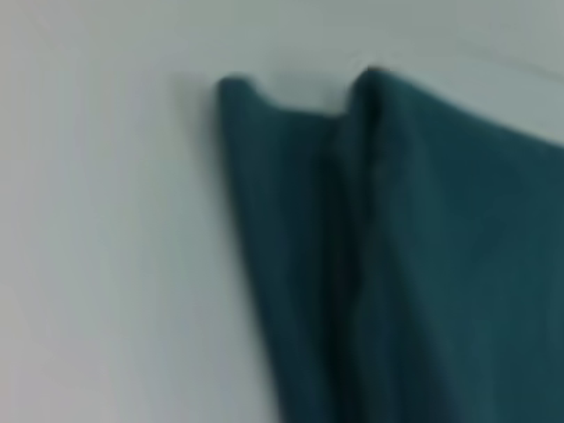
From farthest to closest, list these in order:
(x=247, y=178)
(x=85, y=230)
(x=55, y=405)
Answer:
(x=247, y=178)
(x=85, y=230)
(x=55, y=405)

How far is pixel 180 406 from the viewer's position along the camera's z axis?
9.56 inches

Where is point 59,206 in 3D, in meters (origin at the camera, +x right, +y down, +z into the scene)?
(-0.068, -0.001, 0.260)

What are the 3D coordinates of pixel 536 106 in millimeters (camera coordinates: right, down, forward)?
(131, -54, 444)

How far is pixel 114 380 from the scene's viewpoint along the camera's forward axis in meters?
0.24

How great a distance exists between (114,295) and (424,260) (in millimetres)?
117

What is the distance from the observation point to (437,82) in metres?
0.41

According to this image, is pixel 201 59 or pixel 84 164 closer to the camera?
pixel 84 164

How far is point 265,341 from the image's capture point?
10.65 inches

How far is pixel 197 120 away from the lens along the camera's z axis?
0.31 metres

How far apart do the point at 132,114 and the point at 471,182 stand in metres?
0.14

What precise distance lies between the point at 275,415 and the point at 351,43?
19.4 centimetres

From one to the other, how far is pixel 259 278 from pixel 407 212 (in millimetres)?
63

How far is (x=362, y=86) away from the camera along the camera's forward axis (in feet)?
1.10

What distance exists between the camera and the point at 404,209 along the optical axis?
0.30m

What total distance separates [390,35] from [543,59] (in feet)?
0.38

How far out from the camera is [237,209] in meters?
0.29

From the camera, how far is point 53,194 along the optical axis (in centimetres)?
26.1

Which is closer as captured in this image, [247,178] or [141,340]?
[141,340]

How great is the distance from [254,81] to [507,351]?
14.3cm

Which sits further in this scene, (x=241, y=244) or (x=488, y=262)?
(x=488, y=262)

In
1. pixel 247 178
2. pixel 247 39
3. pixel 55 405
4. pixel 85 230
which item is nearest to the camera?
pixel 55 405

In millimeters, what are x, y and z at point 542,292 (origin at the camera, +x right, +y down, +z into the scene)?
(107, 34, 351)
